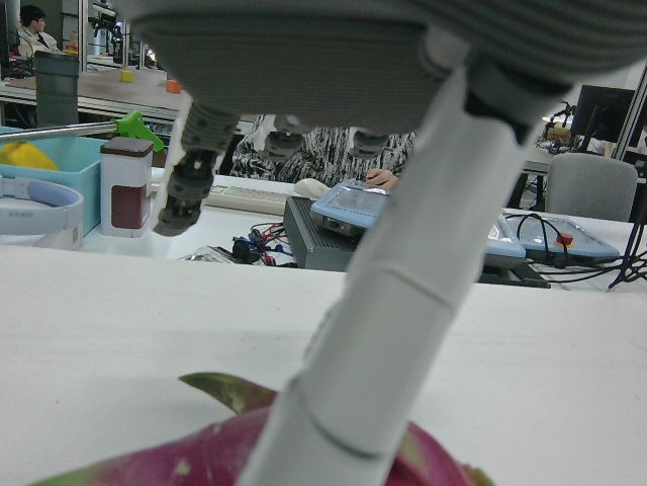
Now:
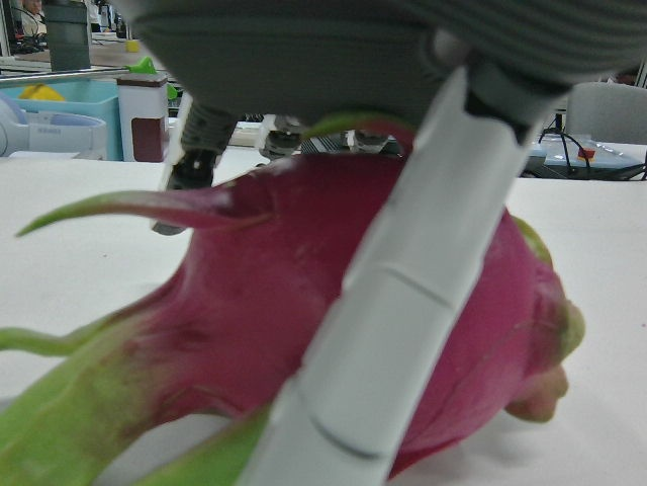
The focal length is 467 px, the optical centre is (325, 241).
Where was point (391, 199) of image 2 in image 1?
on the gripper
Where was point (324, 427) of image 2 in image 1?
moved
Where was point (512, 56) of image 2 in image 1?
on the gripper
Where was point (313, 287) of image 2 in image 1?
out of view
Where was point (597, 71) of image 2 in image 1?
on the gripper
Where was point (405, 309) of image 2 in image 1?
moved
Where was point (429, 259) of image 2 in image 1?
moved
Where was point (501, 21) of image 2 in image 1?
on the gripper
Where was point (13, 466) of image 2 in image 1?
out of view
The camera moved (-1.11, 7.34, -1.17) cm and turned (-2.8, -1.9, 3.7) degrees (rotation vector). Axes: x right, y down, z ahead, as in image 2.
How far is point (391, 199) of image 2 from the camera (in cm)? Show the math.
In image 1: it moves with the camera, so can't triangulate
Depth ≈ 7.4 cm
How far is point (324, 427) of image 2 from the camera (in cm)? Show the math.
In image 1: it moved, so can't triangulate
Depth ≈ 6.5 cm
